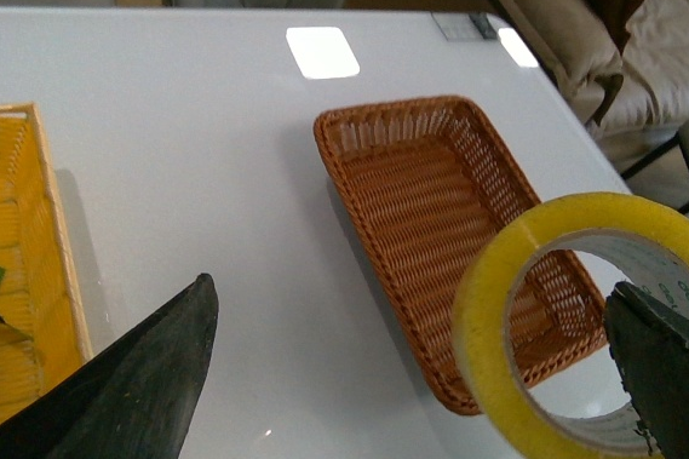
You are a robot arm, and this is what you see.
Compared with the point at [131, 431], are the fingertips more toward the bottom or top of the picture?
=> top
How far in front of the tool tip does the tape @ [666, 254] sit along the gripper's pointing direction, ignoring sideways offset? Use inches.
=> around 2.5 inches
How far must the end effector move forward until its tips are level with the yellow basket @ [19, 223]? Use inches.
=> around 10.6 inches
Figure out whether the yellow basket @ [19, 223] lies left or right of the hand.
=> left
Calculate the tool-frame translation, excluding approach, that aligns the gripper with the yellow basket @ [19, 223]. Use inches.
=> left: 12.0 inches; down: 6.3 inches
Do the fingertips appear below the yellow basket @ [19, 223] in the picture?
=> yes
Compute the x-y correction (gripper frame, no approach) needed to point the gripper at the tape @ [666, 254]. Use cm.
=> right: 10.4 centimetres; down: 3.9 centimetres
